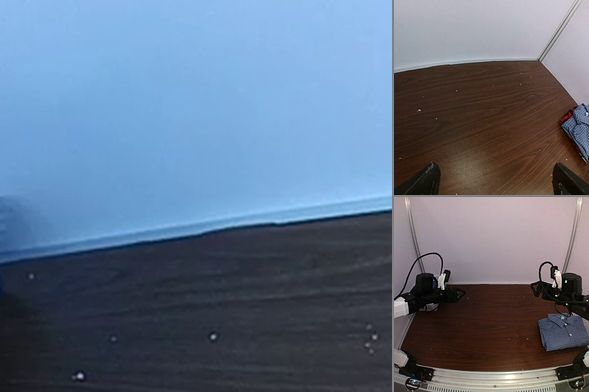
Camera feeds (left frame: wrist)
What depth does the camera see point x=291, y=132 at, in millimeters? 600mm
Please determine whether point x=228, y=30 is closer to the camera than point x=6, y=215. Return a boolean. true
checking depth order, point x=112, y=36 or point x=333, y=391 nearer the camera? point x=333, y=391
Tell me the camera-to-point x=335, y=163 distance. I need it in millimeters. 606mm
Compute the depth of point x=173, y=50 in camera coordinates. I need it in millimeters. 587mm
